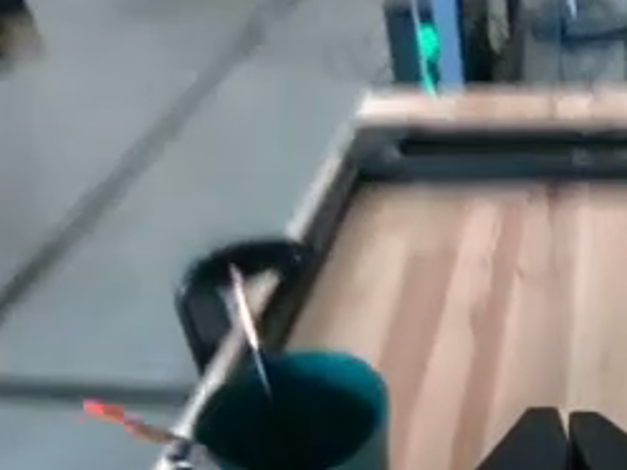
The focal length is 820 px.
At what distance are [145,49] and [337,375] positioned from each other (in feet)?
12.007

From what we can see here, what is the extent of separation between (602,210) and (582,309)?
0.414 ft

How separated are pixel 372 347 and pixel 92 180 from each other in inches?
96.27

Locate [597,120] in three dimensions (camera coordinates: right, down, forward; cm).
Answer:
(25.4, -10.5, 71.5)

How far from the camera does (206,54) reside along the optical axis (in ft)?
12.062

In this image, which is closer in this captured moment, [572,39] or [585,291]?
[585,291]

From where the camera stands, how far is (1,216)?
9.057 ft

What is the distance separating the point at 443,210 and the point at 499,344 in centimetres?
17.3

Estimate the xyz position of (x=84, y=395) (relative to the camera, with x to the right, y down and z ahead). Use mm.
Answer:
(-494, 362, 1934)

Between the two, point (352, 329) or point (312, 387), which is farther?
point (352, 329)

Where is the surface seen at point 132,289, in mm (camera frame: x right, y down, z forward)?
(-452, 148, 2265)

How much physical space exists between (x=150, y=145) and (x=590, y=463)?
2997 mm

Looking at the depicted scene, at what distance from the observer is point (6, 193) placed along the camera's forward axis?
113.96 inches

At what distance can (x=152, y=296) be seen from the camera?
2212 millimetres

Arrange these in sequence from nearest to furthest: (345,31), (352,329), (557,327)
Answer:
(557,327), (352,329), (345,31)

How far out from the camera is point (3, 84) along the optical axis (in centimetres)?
376.8

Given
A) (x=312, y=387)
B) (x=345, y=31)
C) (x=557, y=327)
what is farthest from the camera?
(x=345, y=31)

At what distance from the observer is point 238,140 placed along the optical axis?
2923 millimetres

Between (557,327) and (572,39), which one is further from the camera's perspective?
(572,39)

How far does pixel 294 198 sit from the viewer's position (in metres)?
2.517

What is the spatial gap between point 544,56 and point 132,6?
2416 millimetres

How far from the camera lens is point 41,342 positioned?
2142 mm

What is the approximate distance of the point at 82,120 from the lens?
3.312 meters
